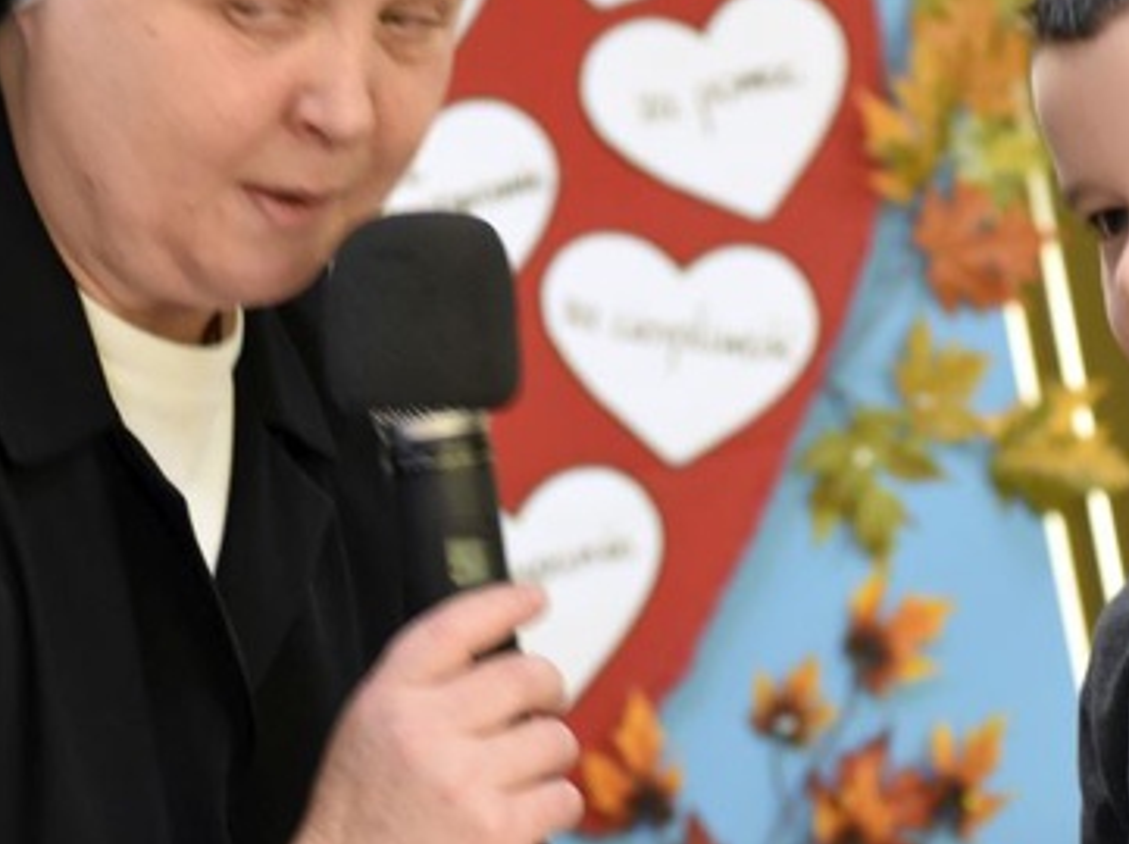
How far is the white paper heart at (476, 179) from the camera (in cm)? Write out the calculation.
Endpoints: (424, 145), (555, 205)
Real size ≈ 15.6 cm
Apparent size = √((555 − 424)² + (205 − 145)²) = 144 px
Focal length ≈ 2960 px
Distance = focal length × real size ÷ apparent size = 2960 × 15.6 ÷ 144 = 320.7 cm
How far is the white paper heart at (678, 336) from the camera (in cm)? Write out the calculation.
Endpoints: (544, 325), (820, 325)
Real size ≈ 30.8 cm
Apparent size = 820 − 544 = 276 px
Distance = focal length × real size ÷ apparent size = 2960 × 30.8 ÷ 276 = 330.3 cm
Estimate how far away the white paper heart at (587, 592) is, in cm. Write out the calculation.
Endpoints: (581, 467), (581, 693)
Real size ≈ 24.9 cm
Apparent size = 693 − 467 = 226 px
Distance = focal length × real size ÷ apparent size = 2960 × 24.9 ÷ 226 = 326.1 cm
